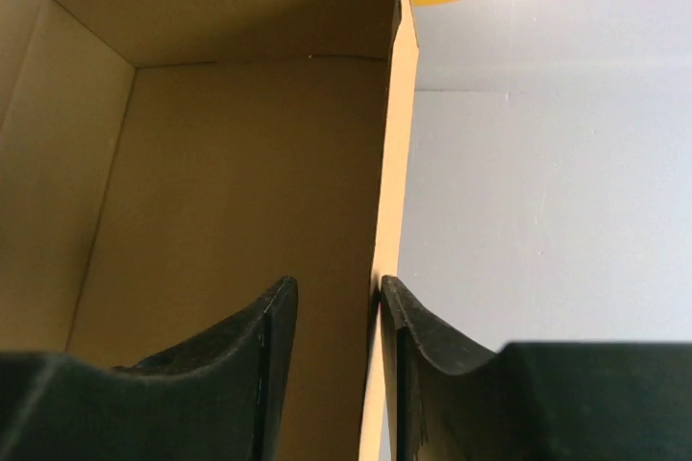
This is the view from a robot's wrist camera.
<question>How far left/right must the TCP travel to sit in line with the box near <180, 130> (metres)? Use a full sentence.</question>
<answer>Measured sideways from the fingers, the position of the box near <180, 130> is 0.094 metres left.</answer>
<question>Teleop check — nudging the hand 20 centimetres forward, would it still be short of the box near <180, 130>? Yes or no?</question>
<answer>No</answer>
